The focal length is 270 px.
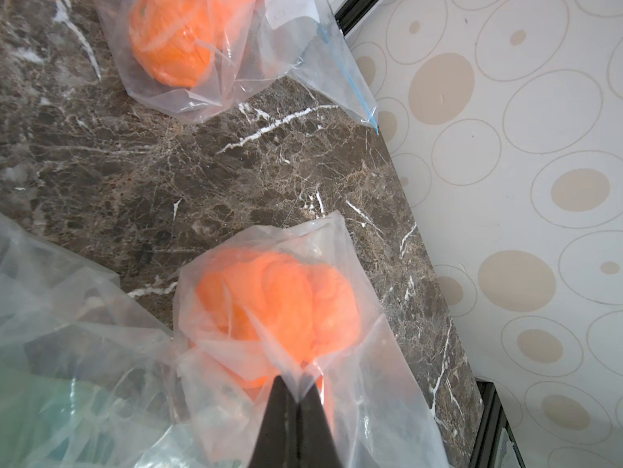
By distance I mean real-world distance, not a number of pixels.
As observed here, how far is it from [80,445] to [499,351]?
24.81 inches

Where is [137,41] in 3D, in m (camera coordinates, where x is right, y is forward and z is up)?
(-0.123, 0.182, 0.126)

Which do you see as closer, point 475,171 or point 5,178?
point 5,178

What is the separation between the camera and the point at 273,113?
0.317m

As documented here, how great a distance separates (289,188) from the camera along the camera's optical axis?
0.994ft

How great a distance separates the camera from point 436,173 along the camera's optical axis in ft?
1.741

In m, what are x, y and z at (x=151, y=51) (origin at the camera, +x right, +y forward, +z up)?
(-0.110, 0.179, 0.117)

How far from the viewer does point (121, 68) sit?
0.206 m

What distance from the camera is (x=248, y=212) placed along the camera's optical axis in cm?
25.7

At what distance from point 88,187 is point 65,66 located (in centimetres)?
8.6

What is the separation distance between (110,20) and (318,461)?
12.07 inches

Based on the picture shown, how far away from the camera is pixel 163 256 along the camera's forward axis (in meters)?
0.193

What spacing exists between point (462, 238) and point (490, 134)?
0.172 m

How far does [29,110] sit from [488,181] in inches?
22.78

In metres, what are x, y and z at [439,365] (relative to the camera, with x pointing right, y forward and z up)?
(0.194, 0.430, -0.189)

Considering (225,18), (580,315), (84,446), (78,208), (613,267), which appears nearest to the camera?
(84,446)

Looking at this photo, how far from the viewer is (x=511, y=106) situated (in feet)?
1.459

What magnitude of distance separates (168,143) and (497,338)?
2.024 ft

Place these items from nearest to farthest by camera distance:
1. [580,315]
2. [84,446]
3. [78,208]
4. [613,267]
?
[84,446]
[78,208]
[613,267]
[580,315]

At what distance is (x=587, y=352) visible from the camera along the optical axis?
460 mm

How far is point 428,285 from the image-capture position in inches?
18.73

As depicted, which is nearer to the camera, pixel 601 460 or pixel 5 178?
pixel 5 178
